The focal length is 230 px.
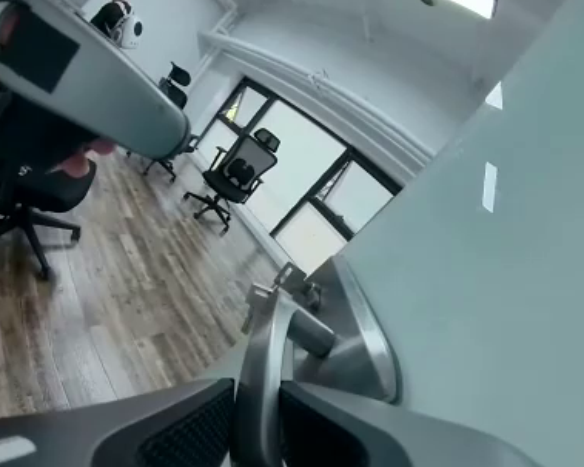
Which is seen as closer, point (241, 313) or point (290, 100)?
point (241, 313)

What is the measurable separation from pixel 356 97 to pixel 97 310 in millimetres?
3078

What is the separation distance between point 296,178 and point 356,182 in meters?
0.79

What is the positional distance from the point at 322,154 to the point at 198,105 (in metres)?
2.36

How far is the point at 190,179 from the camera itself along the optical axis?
2.89m

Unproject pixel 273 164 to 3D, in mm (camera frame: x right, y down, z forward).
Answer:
(-201, -800, 2657)

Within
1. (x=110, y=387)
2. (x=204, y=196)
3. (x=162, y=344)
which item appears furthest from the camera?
(x=204, y=196)

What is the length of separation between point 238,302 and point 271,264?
3.361ft

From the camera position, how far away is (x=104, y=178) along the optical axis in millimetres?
1687

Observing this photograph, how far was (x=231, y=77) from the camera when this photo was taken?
344.3 cm

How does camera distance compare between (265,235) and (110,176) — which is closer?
(110,176)

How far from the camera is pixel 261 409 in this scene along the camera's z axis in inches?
3.17

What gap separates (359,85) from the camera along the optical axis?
2.63m

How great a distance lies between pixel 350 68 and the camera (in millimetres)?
2682

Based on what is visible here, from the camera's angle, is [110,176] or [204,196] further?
[204,196]

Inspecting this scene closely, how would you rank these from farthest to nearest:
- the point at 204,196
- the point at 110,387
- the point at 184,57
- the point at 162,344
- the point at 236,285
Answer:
the point at 184,57, the point at 204,196, the point at 236,285, the point at 162,344, the point at 110,387

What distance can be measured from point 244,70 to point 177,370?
4.12 m

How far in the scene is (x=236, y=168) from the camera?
2.61 meters

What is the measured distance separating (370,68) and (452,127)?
3.910 ft

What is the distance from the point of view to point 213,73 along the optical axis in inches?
140.71

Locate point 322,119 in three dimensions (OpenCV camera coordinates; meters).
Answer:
(0.422, -1.491, 2.973)

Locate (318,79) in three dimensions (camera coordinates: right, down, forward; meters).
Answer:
(0.356, -1.877, 2.653)

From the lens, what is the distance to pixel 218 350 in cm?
133.2
